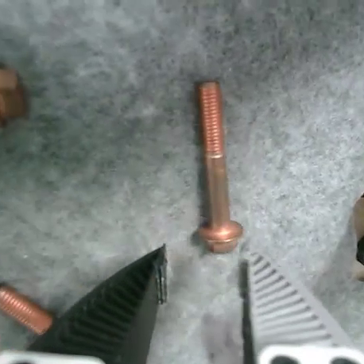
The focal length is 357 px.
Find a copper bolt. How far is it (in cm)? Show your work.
Pixel: (212, 167)
Edge pixels: (218, 83), (220, 252)
Span in the image = √((220 - 218)² + (252 - 83)²) = 169 px
True span ≈ 7.4 cm
Depth = focal length · true span / span in the image = 357 · 7.4 / 169 = 15.6 cm
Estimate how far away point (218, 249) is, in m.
0.165
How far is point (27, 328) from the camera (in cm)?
16.9
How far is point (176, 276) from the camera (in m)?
0.179
